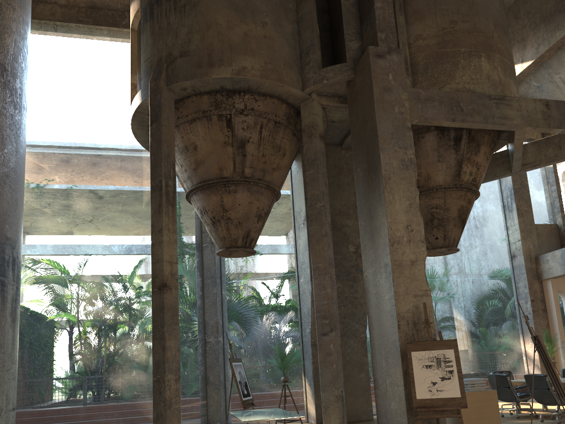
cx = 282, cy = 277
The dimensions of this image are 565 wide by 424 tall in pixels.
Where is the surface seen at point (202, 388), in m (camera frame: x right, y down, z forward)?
(-6.25, 8.68, 38.02)

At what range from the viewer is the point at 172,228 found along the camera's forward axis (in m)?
8.29

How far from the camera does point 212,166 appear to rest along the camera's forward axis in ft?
30.5

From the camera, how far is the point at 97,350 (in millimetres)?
38787

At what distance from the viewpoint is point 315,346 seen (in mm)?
10889

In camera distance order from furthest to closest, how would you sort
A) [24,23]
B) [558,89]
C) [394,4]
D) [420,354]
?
[558,89]
[394,4]
[24,23]
[420,354]

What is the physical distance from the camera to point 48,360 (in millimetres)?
39646

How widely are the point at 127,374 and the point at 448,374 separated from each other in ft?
114

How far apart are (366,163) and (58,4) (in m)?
10.8

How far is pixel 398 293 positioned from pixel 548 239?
975cm

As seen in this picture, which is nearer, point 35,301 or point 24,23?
point 24,23

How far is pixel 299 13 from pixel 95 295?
34.4 m

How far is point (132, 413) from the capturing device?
36.9m

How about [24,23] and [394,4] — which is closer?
[24,23]

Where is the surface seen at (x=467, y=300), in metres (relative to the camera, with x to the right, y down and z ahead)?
(20.68, 2.58, 54.33)

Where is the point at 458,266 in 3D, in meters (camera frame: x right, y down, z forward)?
(19.80, -1.20, 54.47)

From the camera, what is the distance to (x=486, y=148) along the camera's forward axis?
10574 mm

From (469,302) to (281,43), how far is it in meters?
49.7

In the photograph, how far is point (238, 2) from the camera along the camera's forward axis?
8.79 m

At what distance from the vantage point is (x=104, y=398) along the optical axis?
1481 inches

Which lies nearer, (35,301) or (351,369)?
(351,369)

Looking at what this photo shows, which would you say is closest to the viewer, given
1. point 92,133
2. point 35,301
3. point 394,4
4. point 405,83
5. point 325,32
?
point 405,83

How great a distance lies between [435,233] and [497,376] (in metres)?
3.28
